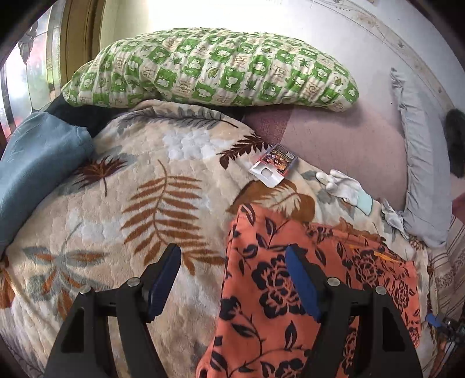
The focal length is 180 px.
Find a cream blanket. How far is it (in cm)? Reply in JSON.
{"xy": [131, 203], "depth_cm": 21.9}
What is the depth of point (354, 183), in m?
0.350
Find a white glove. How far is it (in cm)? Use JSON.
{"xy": [343, 183], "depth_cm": 35.0}
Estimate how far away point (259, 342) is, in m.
0.139
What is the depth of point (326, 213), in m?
0.308
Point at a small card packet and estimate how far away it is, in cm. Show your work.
Location: (273, 164)
Edges: (262, 155), (286, 175)
Apparent span = sqrt((286 - 262)^2 + (175 - 155)^2) = 31 px
Actual span ≈ 6.0 cm
Distance = focal length * actual span / apparent span = 180 * 6.0 / 31 = 34.8 cm
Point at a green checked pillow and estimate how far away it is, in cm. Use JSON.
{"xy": [209, 67], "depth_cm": 24.8}
